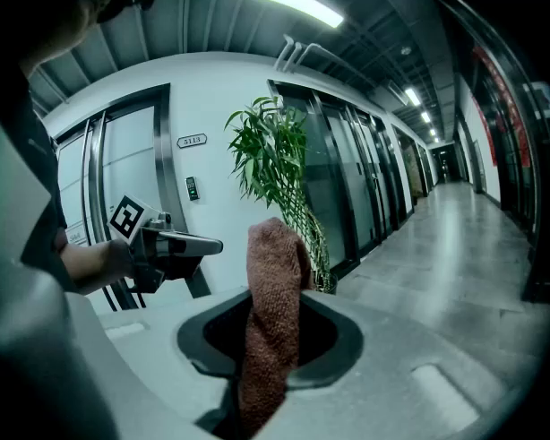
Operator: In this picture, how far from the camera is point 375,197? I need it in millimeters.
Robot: 1962 millimeters
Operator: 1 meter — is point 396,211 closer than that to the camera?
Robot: no
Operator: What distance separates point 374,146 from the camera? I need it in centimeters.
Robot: 218.8 centimeters
